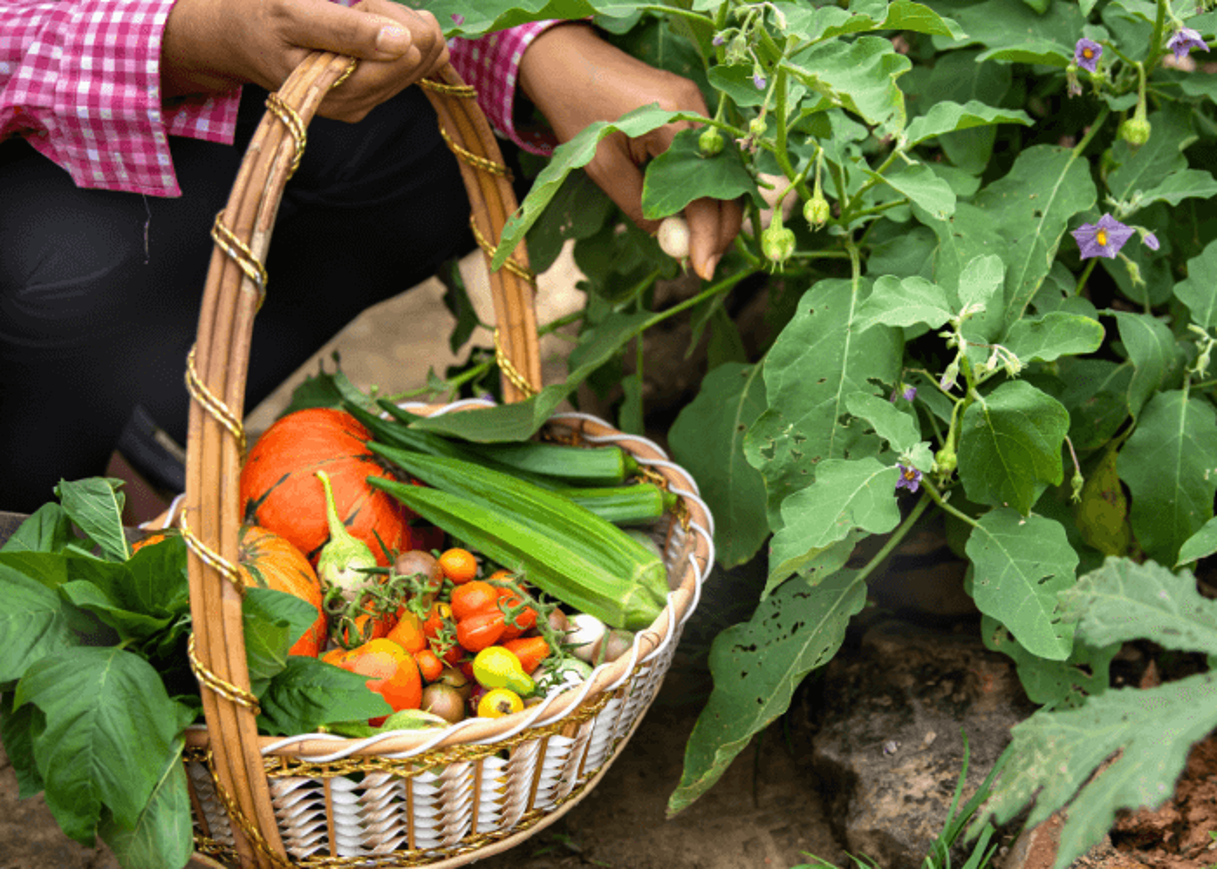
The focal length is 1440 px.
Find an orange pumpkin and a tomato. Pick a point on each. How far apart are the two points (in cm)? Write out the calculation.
Orange pumpkin: pixel (275, 576), depth ≈ 73.5 cm
Tomato: pixel (386, 675), depth ≈ 71.5 cm
Offset in the image plane ≈ 7.6 cm
Depth offset = 73.5 - 71.5 = 2.0 cm
Straight-line distance = √(offset in the image plane² + depth offset²) = √(7.6² + 2.0²) = 7.9 cm
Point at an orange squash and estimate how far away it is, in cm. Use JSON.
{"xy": [303, 492], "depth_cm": 80.6}
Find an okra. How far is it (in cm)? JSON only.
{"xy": [539, 537], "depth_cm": 79.7}
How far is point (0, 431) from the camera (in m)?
0.891
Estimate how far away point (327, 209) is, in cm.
96.8
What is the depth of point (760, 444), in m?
0.729
